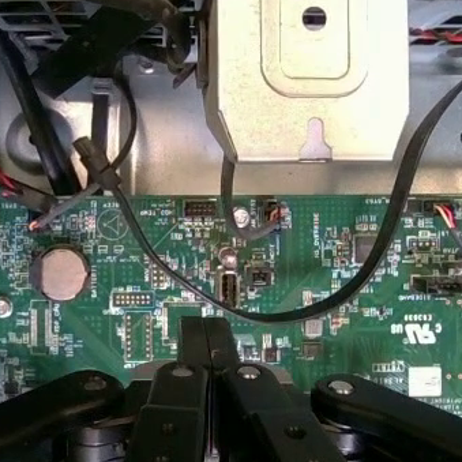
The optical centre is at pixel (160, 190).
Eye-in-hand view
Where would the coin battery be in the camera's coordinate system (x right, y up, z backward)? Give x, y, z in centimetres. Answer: [-3.9, -3.1, -20.8]
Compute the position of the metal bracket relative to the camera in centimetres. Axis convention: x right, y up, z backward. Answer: [3.8, 3.8, -13.2]
